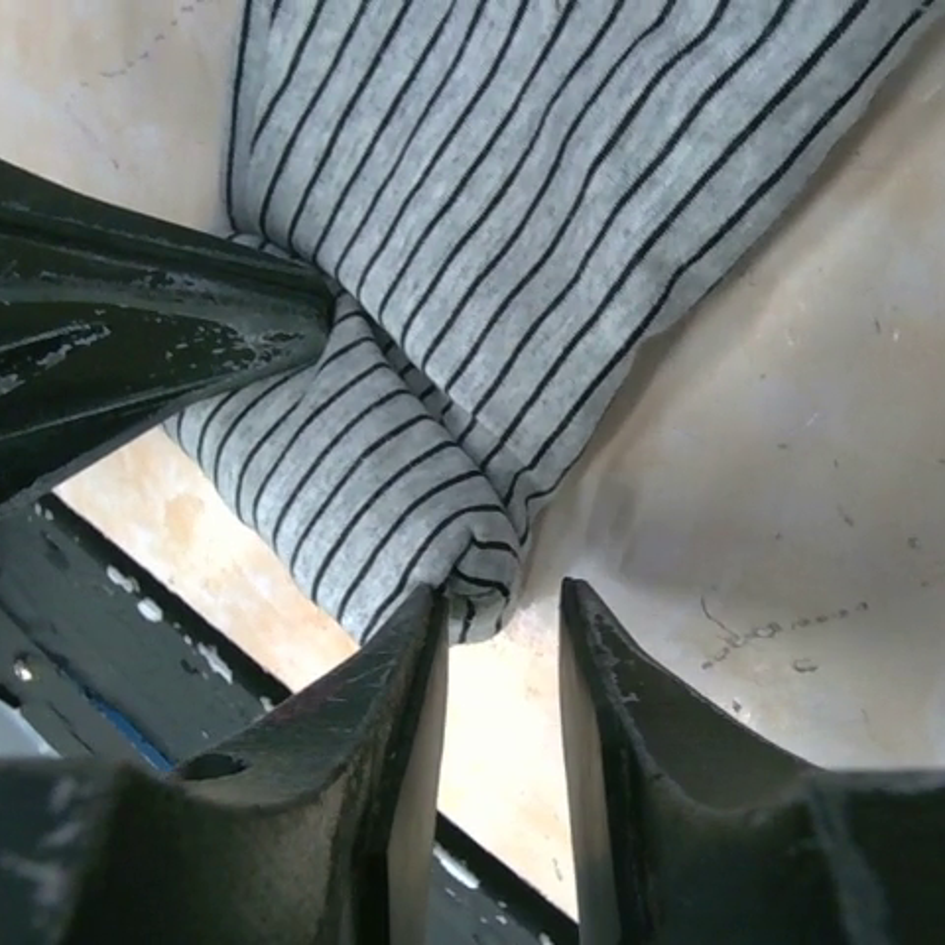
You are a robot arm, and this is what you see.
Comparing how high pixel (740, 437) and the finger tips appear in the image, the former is higher.
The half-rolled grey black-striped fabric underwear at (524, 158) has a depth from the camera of 12.7 centimetres.
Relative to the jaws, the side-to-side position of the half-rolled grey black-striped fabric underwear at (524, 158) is 0.4 centimetres to the right.
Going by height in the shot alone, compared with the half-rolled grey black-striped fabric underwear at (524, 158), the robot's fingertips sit lower.
